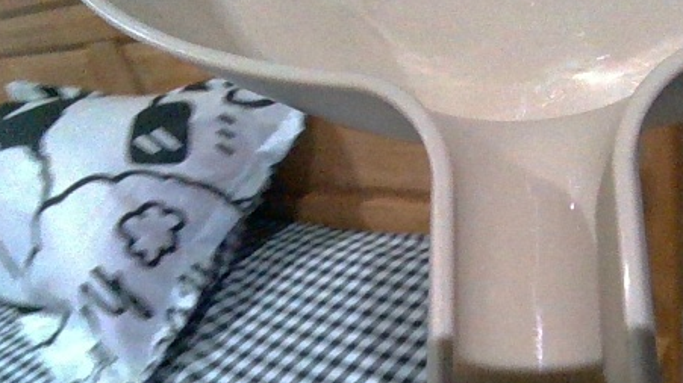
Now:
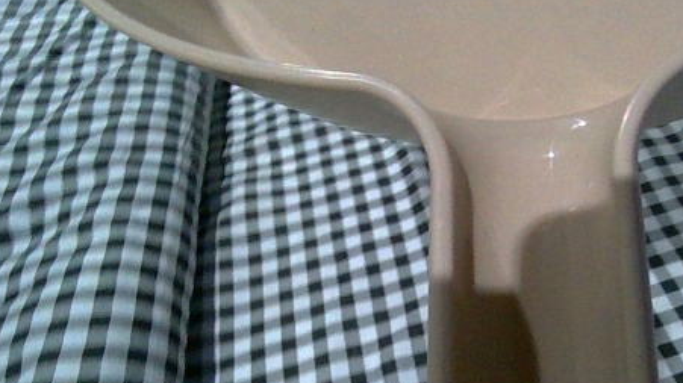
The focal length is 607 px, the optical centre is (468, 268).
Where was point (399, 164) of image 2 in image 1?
hidden
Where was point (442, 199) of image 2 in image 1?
moved
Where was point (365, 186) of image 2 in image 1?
hidden
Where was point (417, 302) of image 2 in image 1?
out of view
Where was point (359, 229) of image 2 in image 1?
hidden
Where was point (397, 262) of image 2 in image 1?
out of view
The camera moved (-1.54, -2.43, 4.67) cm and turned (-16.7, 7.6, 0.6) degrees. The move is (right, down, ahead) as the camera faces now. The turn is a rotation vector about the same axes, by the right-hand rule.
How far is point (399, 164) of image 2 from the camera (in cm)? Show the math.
Match in image 1: hidden, so can't triangulate
Depth: about 48.6 cm
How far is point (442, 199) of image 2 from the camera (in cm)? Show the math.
Match in image 1: it moved, so can't triangulate
Depth: about 8.7 cm
